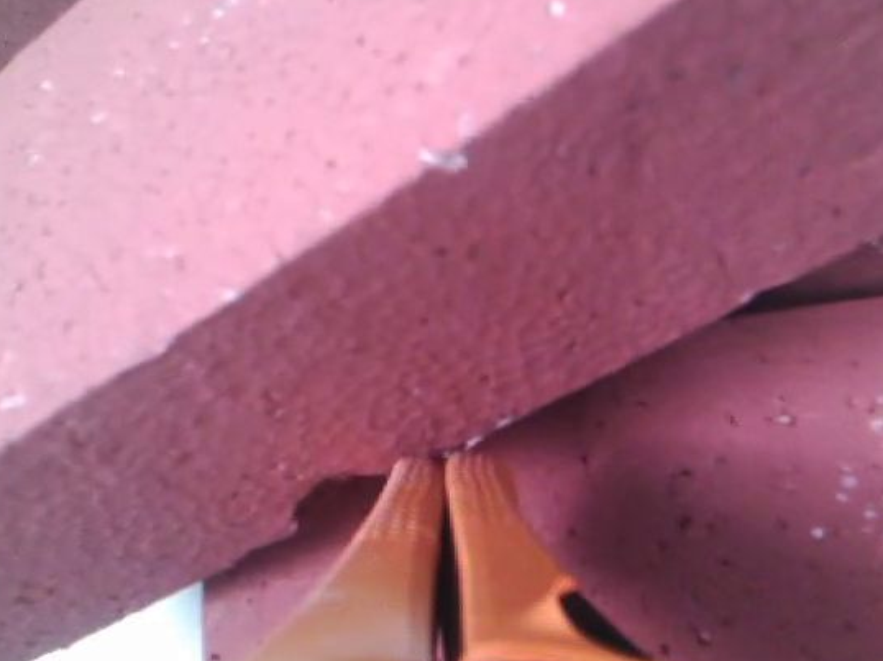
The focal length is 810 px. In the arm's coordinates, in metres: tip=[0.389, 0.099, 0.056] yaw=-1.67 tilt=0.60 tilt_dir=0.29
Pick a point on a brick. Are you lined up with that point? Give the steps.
Brick: at (759, 496)
Spot straight below the gripper: (485, 506)
Offset right in the image ≈ 0.047 m
Offset up in the image ≈ 0.004 m
Image right, in the arm's axes = (cos(yaw), sin(yaw)) = (cos(-1.67), sin(-1.67)) = (-0.099, -0.995)
Image up, in the arm's axes = (-sin(yaw), cos(yaw)) = (0.995, -0.099)
Move = offset right × image right + offset up × image up = 0.047 × (-0.099, -0.995) + 0.004 × (0.995, -0.099) = (-0.001, -0.047) m
Target = tip + move = (0.389, 0.099) + (-0.001, -0.047) = (0.388, 0.052) m
Length of the move = √((-0.001)² + (-0.047)²) = 0.047 m
Lined up (within 0.02 m)? 0.047 ≥ 0.02, so no
